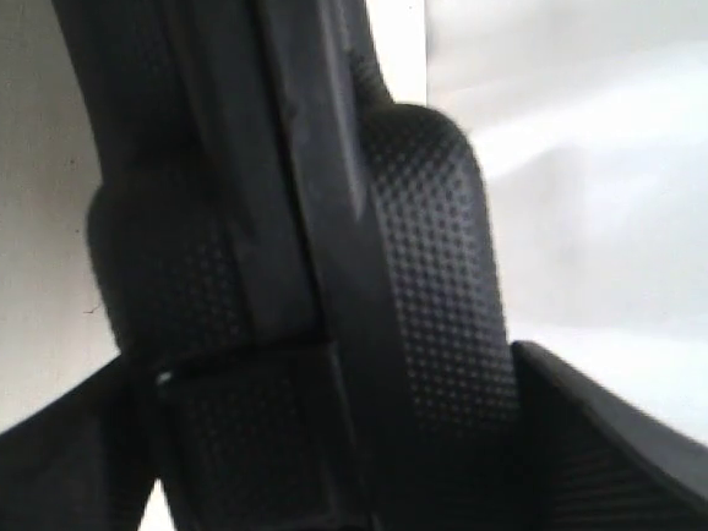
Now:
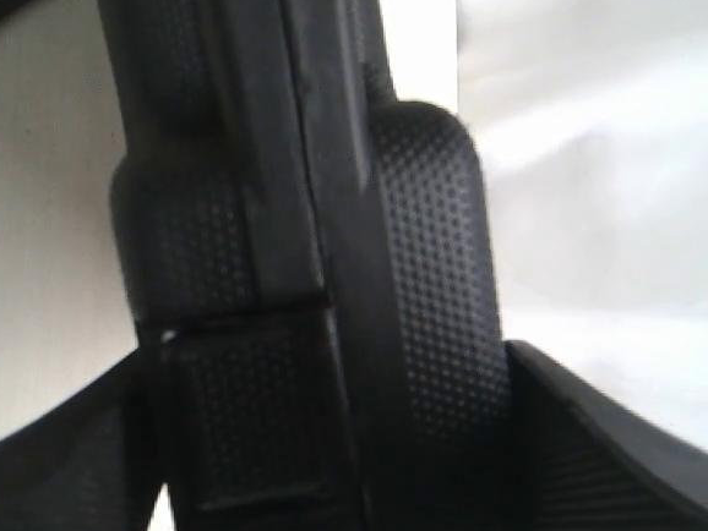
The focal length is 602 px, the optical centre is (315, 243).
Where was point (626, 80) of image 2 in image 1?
[597, 95]
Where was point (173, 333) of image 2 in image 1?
moved
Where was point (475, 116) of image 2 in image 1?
hidden
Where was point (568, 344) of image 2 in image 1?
hidden
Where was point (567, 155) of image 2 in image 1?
[538, 170]
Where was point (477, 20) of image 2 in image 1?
[447, 30]
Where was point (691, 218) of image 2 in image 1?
[661, 235]
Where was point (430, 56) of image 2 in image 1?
[400, 65]
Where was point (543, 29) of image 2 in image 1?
[514, 42]
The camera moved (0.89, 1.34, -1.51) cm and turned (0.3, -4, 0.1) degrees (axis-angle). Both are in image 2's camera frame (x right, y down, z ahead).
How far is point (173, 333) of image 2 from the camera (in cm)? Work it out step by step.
Match in image 1: it moved, so can't triangulate
Depth by eye ≈ 9.2 cm
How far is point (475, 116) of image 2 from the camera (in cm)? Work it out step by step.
Match in image 1: hidden, so can't triangulate
Depth by eye ≈ 50.8 cm
